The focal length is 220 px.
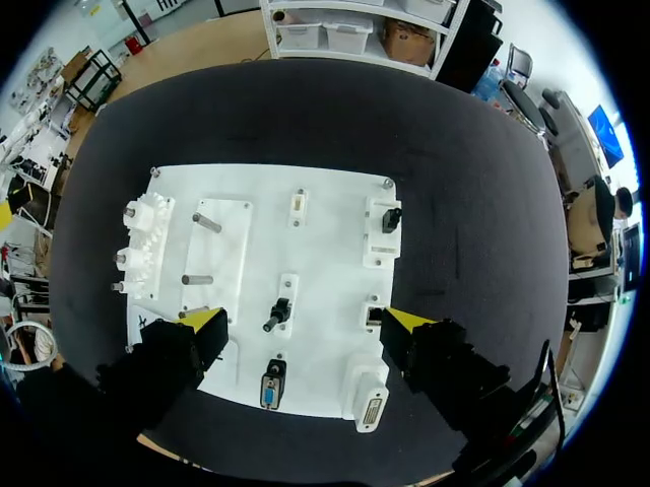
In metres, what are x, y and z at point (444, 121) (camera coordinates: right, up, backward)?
(0.187, 0.166, -0.232)

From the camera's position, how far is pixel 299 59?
26.1cm

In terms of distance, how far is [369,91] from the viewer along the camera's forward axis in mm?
242

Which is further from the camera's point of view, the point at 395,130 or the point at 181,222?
the point at 395,130

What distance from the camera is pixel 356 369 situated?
14.8 cm

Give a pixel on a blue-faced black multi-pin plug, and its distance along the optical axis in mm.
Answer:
(271, 388), 130 mm

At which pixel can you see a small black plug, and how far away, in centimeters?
(276, 312), 14.2 centimeters

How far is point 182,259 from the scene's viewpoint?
19.4 centimetres

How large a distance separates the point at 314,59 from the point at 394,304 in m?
0.370

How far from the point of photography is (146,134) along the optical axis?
0.791 ft

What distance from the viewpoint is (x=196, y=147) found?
230 millimetres

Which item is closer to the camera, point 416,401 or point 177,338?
point 177,338

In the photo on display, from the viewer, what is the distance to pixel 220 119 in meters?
0.238

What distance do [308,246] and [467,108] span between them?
0.349 metres

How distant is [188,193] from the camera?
20.9cm

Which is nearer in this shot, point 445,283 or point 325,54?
point 445,283

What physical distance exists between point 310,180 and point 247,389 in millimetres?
222

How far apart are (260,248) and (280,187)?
6.3cm

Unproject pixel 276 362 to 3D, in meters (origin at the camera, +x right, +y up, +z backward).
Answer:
(-0.031, -0.108, -0.160)
